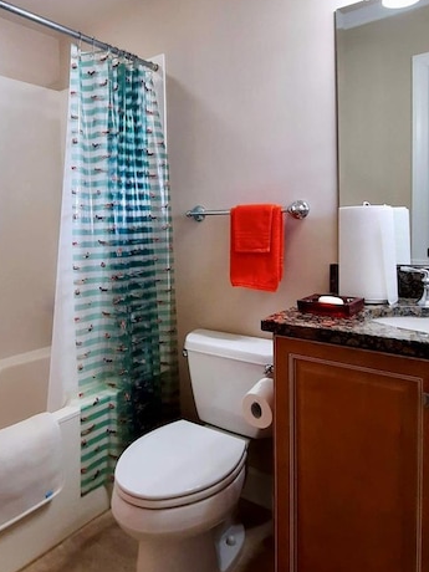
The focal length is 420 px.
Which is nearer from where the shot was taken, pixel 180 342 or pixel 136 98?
pixel 136 98

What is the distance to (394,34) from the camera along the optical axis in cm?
145

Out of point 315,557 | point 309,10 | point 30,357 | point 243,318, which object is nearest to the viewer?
point 315,557

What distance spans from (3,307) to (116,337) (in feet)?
2.70

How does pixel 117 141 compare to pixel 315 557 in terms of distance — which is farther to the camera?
pixel 117 141

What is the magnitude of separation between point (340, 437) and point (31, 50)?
2447mm

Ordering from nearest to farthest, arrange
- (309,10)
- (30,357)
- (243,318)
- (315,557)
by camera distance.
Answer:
(315,557)
(309,10)
(243,318)
(30,357)

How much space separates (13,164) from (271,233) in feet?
4.92

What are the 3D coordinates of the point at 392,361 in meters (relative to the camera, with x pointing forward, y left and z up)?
(1.09, -0.40, -0.16)

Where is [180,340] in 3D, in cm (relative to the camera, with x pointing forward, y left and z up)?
(211, 18, -25)

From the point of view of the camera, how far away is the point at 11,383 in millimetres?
2160

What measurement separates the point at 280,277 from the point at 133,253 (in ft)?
2.10

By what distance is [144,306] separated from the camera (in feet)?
6.32

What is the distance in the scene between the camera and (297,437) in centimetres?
125

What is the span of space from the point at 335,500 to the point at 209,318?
3.02 ft

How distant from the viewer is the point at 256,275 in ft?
5.53

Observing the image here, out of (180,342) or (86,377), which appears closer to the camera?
(86,377)

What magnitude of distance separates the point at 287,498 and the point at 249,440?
1.63ft

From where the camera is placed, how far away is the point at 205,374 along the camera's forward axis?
1767 millimetres

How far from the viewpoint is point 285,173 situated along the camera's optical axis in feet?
5.55

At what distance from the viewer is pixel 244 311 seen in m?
1.89

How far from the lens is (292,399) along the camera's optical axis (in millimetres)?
1233

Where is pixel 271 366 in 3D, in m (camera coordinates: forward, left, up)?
(1.59, -0.18, -0.27)
